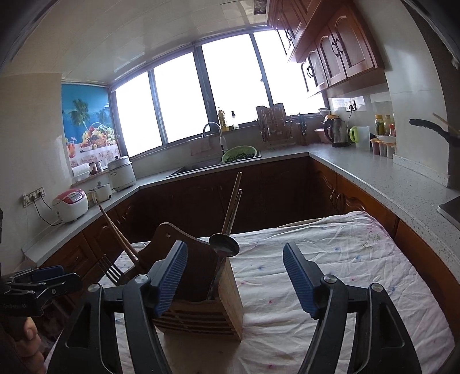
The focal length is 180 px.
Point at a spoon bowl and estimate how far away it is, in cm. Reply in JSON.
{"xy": [225, 244], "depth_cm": 18.1}
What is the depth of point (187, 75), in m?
1.704
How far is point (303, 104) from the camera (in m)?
1.665
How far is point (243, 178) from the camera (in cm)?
130.1
